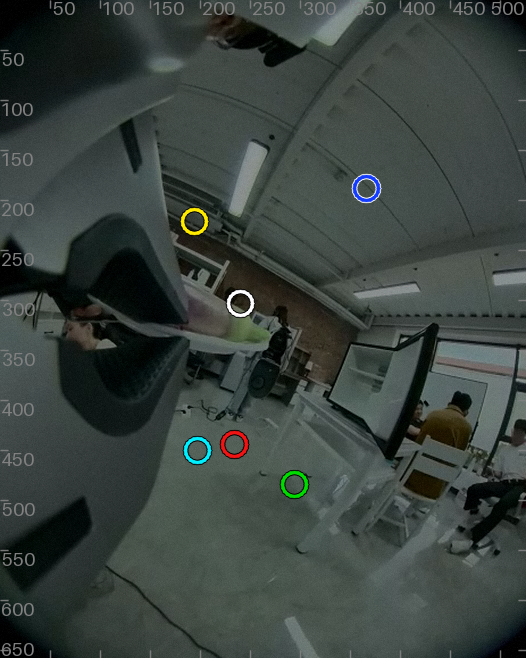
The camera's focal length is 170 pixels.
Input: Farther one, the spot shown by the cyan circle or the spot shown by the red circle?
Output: The spot shown by the red circle.
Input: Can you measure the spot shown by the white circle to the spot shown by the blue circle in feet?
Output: About 9.4 ft.
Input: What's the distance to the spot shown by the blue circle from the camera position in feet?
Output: About 4.5 ft.
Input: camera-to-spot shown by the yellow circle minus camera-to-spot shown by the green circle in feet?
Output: About 5.9 ft.
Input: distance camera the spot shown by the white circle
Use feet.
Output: About 11.7 ft.
